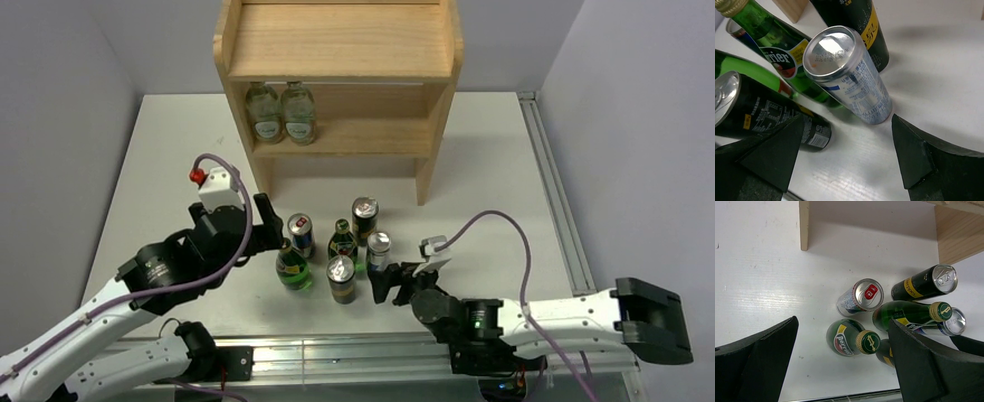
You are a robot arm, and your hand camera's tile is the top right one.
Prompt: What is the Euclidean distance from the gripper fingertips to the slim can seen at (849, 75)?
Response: 4 cm.

